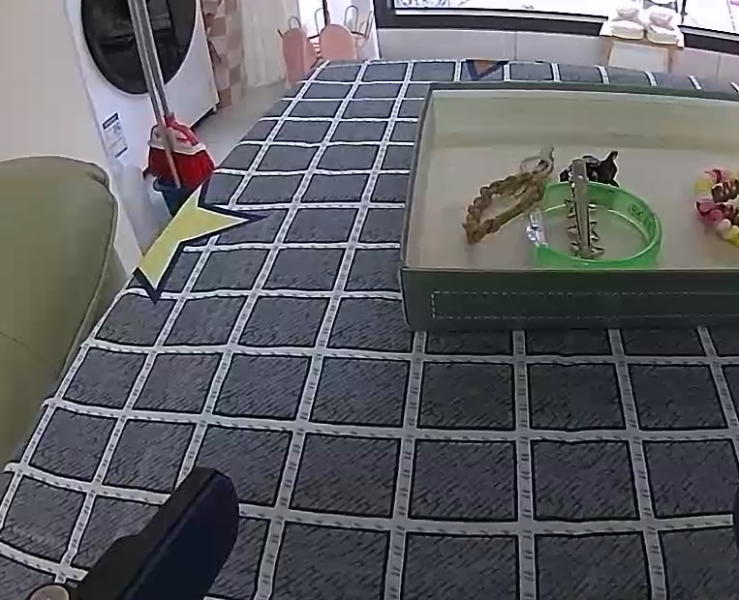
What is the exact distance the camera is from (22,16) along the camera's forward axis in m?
0.79

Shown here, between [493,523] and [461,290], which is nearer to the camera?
[493,523]

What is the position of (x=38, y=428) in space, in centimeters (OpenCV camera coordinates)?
(-15.9, 5.8, 24.7)

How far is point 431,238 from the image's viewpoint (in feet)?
1.02

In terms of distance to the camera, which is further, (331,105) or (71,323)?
(71,323)

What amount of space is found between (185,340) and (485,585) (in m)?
0.18

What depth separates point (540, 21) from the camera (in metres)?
1.85

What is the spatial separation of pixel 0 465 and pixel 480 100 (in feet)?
1.47

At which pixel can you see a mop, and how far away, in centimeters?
[160, 76], 122.0 centimeters

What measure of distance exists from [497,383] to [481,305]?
3.4 cm

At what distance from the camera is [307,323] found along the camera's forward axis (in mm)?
277

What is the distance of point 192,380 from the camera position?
0.848ft

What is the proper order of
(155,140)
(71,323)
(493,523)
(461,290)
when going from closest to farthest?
1. (493,523)
2. (461,290)
3. (71,323)
4. (155,140)

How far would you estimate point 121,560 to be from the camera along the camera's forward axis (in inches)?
2.97

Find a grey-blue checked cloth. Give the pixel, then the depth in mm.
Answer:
[479, 512], 193 mm

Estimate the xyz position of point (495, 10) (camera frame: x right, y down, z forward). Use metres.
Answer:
(0.415, -1.043, 1.930)

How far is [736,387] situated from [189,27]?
1835 mm

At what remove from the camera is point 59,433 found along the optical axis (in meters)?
0.24

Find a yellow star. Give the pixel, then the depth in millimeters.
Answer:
(179, 231), 353 millimeters

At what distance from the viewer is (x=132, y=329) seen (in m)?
0.29
